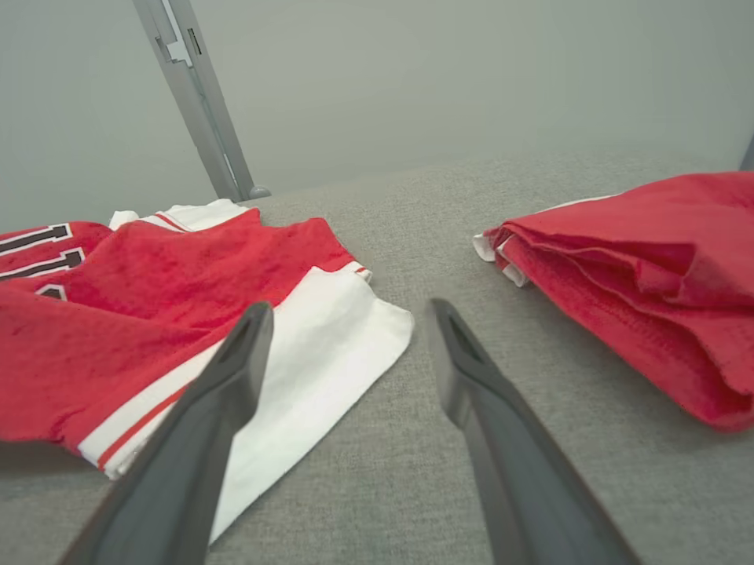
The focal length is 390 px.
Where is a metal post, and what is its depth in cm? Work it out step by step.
Pixel: (199, 102)
Edge pixels: (178, 106), (220, 89)
Size in the image = sqrt((220 - 178)**2 + (106 - 89)**2) = 45 px
Actual size ~ 7.4 cm
Depth = focal length * actual size / size in the image = 390 * 7.4 / 45 = 64.1 cm
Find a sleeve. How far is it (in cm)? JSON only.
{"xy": [319, 346], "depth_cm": 18.8}
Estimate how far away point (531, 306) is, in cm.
20.0
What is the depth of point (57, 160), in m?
0.662
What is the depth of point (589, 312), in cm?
15.6
